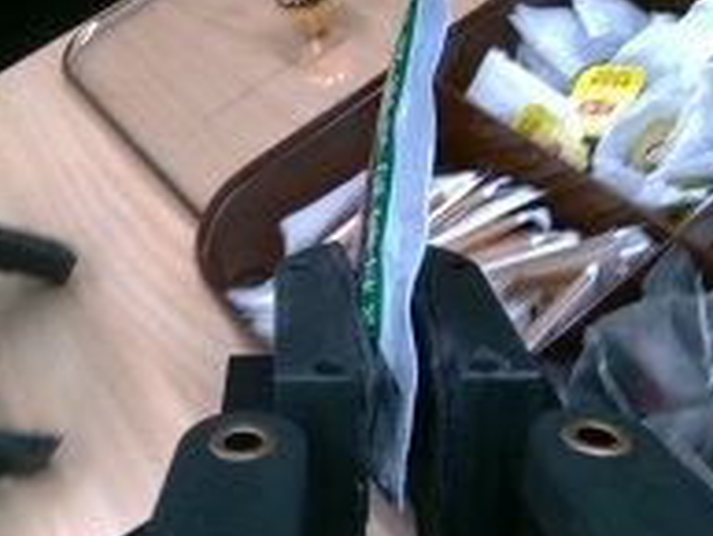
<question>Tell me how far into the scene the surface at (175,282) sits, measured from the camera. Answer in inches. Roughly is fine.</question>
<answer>14</answer>
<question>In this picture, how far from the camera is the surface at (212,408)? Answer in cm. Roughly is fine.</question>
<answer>32</answer>
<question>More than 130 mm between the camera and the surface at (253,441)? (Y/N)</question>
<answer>N</answer>
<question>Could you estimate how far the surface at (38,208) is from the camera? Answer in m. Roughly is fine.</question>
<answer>0.41</answer>
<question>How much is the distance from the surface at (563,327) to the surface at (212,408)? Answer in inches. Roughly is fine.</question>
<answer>6</answer>
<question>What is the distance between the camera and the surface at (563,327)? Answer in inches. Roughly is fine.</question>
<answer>10</answer>
